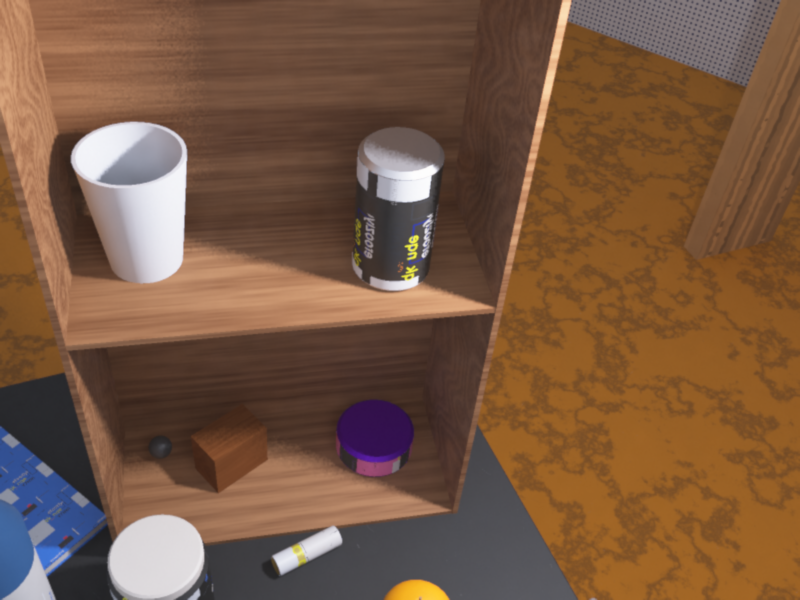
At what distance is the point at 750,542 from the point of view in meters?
1.793

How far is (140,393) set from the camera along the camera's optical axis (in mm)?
969

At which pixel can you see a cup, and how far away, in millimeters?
(135, 211), 671 millimeters

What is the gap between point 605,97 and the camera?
9.632 feet

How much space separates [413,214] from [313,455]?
40.2cm

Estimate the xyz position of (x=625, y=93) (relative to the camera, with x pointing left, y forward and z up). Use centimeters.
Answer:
(-73.8, 296.3, 67.6)

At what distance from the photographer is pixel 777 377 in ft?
6.938

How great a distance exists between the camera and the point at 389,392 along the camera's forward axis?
1050mm

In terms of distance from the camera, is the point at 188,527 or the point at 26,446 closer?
the point at 188,527

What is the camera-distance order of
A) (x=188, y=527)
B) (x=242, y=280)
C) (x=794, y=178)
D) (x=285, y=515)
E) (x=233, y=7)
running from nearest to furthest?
(x=233, y=7) → (x=242, y=280) → (x=188, y=527) → (x=285, y=515) → (x=794, y=178)

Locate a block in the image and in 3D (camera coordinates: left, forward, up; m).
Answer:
(230, 448), at (0.173, 0.926, -0.152)

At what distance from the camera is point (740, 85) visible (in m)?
3.056

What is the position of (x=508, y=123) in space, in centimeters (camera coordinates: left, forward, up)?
(-8.1, 67.7, 13.2)

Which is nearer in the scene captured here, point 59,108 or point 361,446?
point 59,108

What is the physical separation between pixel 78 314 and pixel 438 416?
0.425 meters

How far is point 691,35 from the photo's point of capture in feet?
10.040

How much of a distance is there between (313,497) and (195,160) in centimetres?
38.7

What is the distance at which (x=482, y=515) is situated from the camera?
0.967 metres

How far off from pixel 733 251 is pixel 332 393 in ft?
5.641
